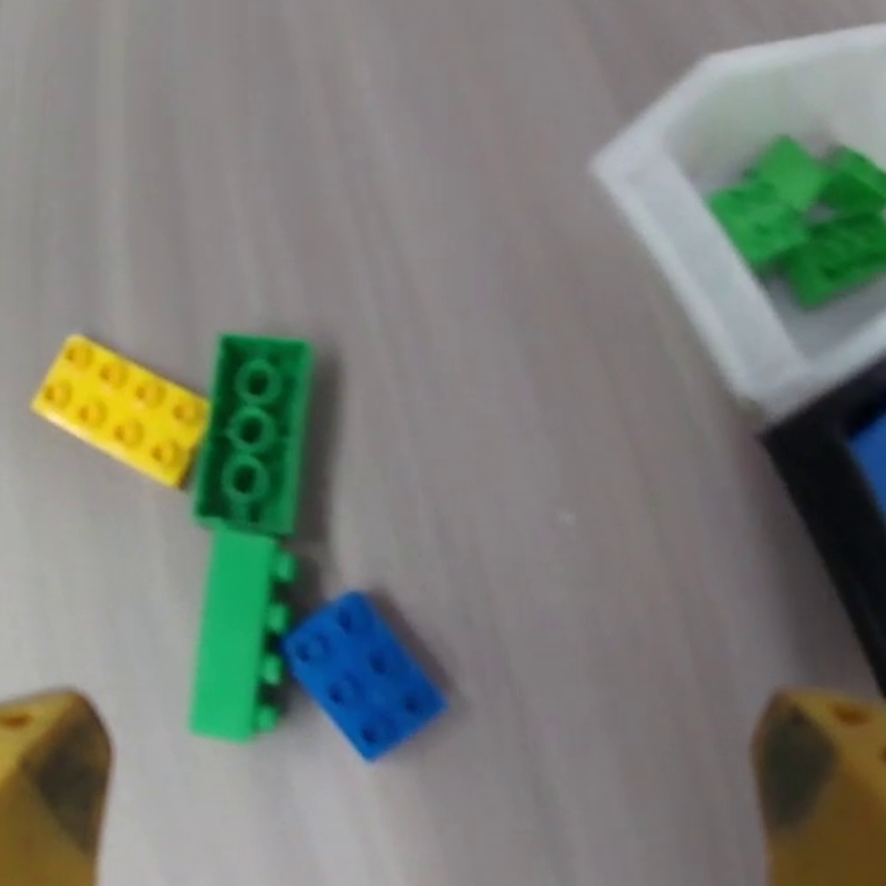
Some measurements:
After a quarter turn clockwise of the image, which of the blue brick at [362, 674] or the yellow brick at [118, 407] lies closer to the right edge?
=> the yellow brick
Which way in the image would the blue brick at [362, 674] need to slide to cover the yellow brick at [118, 407], right or left?
=> left
Tap the blue brick at [362, 674] on its side nearest the yellow brick at [118, 407]. Does it scoot right or left as the camera sees it?
=> right
